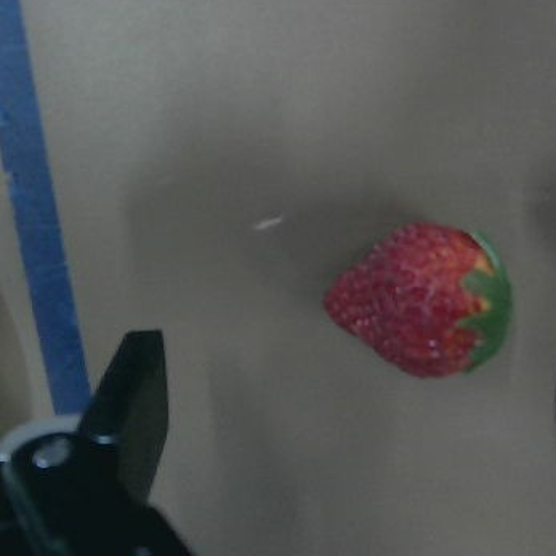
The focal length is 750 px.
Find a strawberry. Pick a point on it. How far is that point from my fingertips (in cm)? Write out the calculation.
Where the fingertips would meet: at (361, 363), depth ≈ 15.9 cm
Strawberry: at (428, 300), depth ≈ 14.5 cm
Forward = object depth - fingertip depth = 14.5 - 15.9 = -1.4 cm
Right of the fingertips ≈ 1.2 cm
Down from the fingertips ≈ -1.6 cm
Distance = sqrt(forward^2 + right^2 + down^2) = sqrt((-1.4)^2 + 1.2^2 + (-1.6)^2) = 2.4 cm
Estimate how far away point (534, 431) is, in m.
0.186
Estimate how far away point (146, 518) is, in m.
0.083
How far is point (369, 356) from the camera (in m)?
0.177
